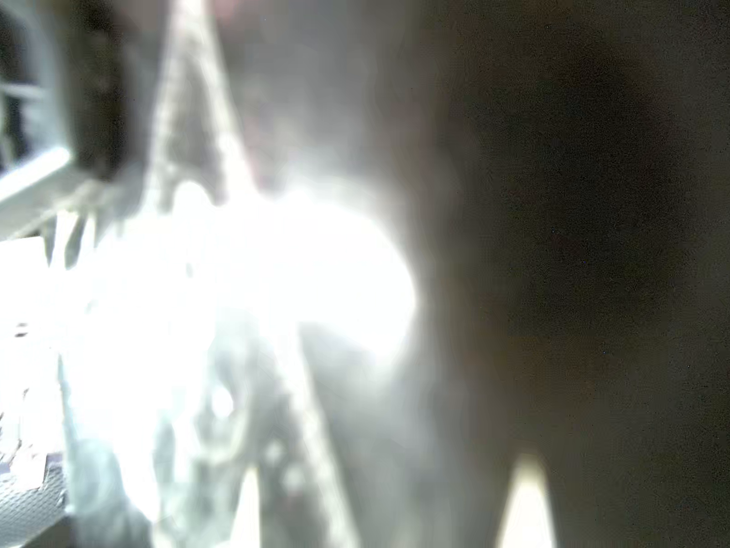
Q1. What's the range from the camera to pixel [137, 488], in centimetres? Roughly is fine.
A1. 7 cm.

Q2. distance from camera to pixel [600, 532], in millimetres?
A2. 66 mm.

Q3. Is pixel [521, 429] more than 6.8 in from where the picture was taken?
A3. No.

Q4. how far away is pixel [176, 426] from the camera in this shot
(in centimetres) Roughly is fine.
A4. 7 cm.

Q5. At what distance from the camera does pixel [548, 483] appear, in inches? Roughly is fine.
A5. 3 in.

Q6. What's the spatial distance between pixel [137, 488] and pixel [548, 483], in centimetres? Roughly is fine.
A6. 10 cm.

